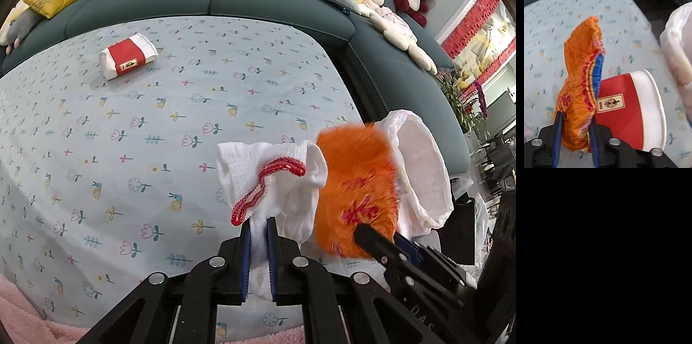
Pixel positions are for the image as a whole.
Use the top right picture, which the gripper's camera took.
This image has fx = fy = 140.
I need to know if the crumpled orange snack wrapper at (583, 76) is closer than 22 cm to the camera. True or false?
true

From where the camera stands, is the point at (603, 94) or the point at (555, 72) closer?
the point at (603, 94)

Which is the closer of the two, the point at (605, 110) or the point at (629, 15)?
the point at (605, 110)

Depth to the point at (618, 19), please.
around 28.0 cm

what is distance of the point at (637, 133) to the camera
around 11.0 cm

How far back from the lens is the point at (576, 118)?
around 9.9 cm

Determine the distance from the crumpled orange snack wrapper at (583, 76) to the point at (637, 133).
around 6.4 cm

